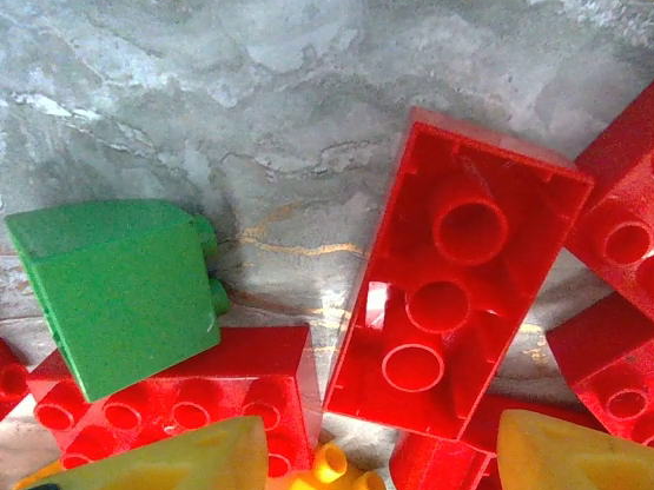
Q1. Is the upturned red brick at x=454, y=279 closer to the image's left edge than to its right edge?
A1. No.

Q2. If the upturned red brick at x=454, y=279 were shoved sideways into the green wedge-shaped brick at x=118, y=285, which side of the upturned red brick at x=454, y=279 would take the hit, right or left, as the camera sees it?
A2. Left.

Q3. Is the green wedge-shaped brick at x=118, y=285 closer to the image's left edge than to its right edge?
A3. Yes.

